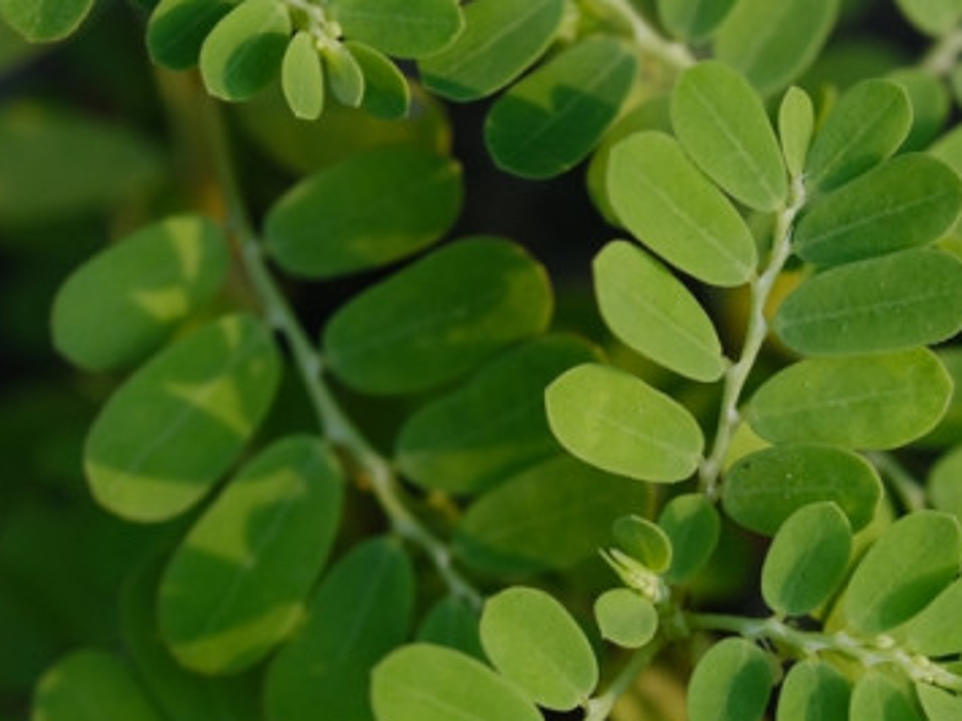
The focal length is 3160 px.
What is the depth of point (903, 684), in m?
0.118
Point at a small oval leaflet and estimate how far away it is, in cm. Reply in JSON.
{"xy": [253, 559], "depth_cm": 13.0}
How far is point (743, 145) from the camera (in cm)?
12.1
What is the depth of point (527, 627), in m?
0.118
